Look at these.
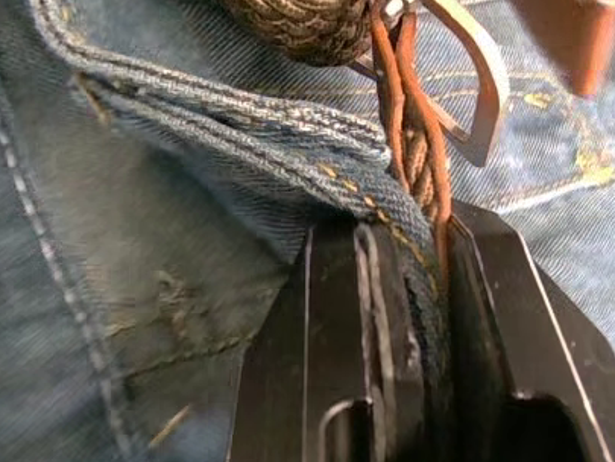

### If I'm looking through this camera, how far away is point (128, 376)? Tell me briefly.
Point (128, 376) sits about 0.097 m away.

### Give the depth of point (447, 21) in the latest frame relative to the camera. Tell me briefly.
0.099 m.

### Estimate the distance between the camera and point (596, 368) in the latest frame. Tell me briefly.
Somewhere near 0.060 m.

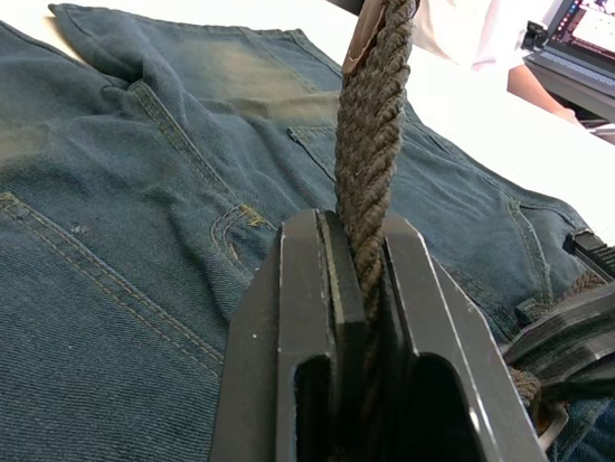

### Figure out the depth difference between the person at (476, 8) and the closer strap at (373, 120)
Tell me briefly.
The person at (476, 8) is 0.723 m farther back.

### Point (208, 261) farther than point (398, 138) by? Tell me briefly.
0.125 m farther.

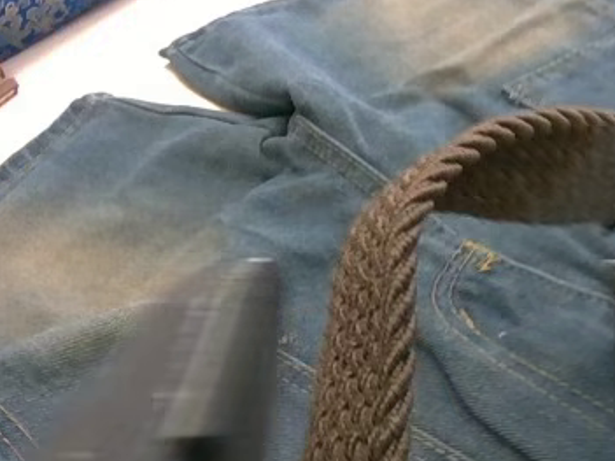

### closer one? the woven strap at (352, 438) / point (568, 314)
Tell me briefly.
The woven strap at (352, 438) is in front.

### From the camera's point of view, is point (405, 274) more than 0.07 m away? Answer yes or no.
Yes

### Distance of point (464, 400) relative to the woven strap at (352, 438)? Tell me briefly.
About 0.155 m apart.

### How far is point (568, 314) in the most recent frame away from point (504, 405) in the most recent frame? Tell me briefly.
I'd say 0.043 m.

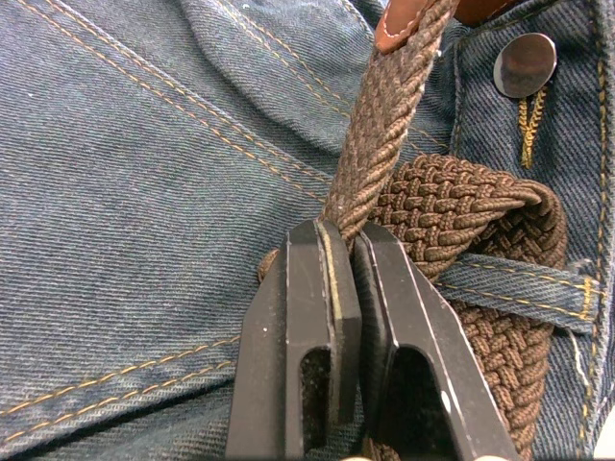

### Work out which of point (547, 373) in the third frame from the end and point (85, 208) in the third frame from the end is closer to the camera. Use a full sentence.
Point (547, 373) in the third frame from the end is in front.

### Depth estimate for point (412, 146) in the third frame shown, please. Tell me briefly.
I'd estimate 0.327 m.

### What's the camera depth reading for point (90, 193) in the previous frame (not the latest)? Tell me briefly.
Maybe 0.379 m.

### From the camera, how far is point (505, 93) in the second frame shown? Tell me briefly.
Looks like 0.683 m.

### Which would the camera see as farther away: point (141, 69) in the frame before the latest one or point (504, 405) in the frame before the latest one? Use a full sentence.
Point (141, 69) in the frame before the latest one is further.

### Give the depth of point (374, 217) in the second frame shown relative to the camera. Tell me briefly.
About 0.069 m.

